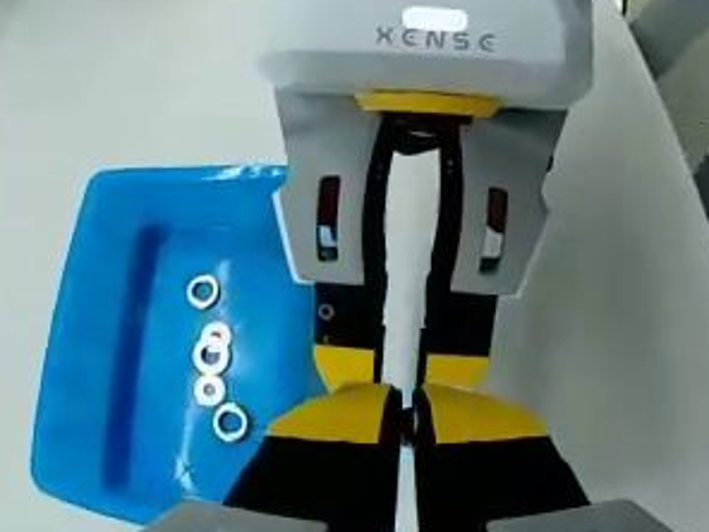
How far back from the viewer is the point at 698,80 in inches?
11.66

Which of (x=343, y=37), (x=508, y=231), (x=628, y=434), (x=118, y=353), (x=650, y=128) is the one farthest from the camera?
(x=650, y=128)

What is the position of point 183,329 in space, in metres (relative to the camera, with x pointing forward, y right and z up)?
(0.259, -0.091, -0.036)

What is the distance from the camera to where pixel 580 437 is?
219 mm

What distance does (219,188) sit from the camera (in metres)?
0.241

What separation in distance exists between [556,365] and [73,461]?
240mm

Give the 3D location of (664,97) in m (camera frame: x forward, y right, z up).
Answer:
(0.331, 0.247, 0.125)

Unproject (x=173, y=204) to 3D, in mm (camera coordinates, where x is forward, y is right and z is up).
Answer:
(259, -98, 29)

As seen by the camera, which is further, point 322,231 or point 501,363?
point 501,363

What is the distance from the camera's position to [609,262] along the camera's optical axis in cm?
25.2

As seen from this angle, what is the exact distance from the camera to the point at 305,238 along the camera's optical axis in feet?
0.511

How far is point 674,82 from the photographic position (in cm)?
31.7

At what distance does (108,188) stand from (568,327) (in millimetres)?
248

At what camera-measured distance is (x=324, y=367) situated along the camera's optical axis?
16.7cm

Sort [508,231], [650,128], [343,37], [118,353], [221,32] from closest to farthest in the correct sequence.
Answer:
[343,37]
[508,231]
[118,353]
[650,128]
[221,32]

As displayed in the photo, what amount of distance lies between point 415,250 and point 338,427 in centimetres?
17.9

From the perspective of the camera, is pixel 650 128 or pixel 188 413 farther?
pixel 650 128

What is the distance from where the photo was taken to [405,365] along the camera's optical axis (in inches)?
9.61

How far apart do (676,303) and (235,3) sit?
0.385 metres

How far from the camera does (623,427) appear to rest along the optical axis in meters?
0.217

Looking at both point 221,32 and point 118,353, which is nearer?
point 118,353

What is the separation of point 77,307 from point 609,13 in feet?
1.372

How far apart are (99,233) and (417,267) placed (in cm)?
16.9
